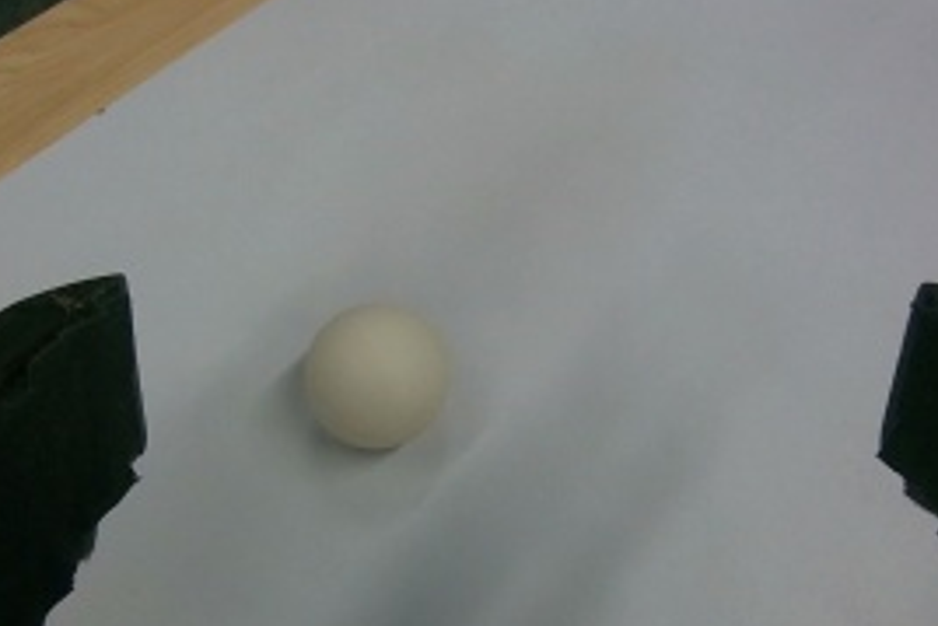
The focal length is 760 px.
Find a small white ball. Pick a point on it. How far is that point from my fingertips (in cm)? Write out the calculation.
Where the fingertips would meet: at (505, 331), depth ≈ 11.4 cm
Small white ball: at (376, 368), depth ≈ 19.9 cm
Ahead = object depth − fingertip depth = 19.9 − 11.4 = 8.5 cm
Right of the fingertips ≈ -2.7 cm
Down from the fingertips ≈ 1.6 cm
Total distance = √(ahead² + right² + down²) = √(8.5² + (-2.7)² + 1.6²) = 9.1 cm
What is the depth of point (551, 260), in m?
0.258
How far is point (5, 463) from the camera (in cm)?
6.5
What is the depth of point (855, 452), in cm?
22.1
